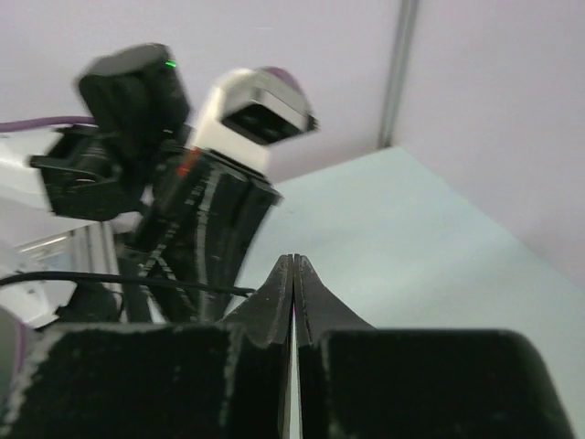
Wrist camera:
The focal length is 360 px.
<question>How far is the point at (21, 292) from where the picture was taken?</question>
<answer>418 mm</answer>
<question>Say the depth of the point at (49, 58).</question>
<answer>561 mm</answer>
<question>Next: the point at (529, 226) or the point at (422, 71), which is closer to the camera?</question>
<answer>The point at (529, 226)</answer>
